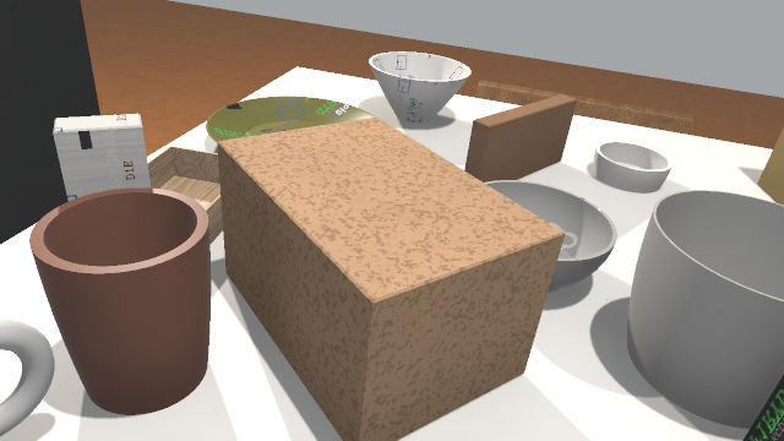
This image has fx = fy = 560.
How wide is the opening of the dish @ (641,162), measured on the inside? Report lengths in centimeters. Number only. 5.4
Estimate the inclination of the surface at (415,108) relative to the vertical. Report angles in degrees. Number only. 33
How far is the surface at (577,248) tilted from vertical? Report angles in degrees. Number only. 36
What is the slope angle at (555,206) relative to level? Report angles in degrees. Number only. 73
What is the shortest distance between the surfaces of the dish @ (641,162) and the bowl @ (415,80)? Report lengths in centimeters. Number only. 13.0
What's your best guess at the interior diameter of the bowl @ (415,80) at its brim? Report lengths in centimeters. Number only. 9.2
